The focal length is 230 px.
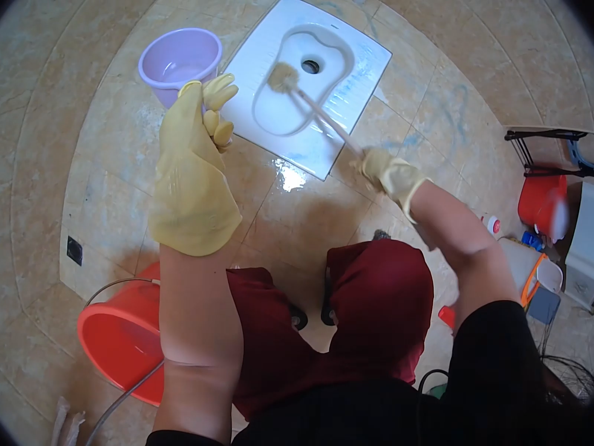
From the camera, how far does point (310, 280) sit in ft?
2.398

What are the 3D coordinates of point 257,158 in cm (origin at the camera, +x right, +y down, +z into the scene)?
(-11.1, -18.2, 62.2)

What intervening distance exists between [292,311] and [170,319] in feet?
1.874

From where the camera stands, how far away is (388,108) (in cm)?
62.9

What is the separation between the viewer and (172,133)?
0.598ft

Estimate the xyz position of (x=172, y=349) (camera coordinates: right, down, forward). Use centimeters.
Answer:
(-14.4, 14.9, 20.8)

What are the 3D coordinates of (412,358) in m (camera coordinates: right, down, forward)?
(0.211, 0.243, 0.320)

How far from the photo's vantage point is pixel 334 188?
2.239ft

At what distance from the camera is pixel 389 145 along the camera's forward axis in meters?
0.664

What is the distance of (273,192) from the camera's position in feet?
2.146

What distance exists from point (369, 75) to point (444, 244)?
58.3 centimetres

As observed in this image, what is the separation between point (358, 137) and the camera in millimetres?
643

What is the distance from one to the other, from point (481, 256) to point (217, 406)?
374 mm

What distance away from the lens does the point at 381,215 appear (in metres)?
0.725

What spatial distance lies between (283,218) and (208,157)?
47.9 cm

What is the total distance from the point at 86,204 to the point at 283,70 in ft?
2.705

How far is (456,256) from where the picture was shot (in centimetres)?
27.7
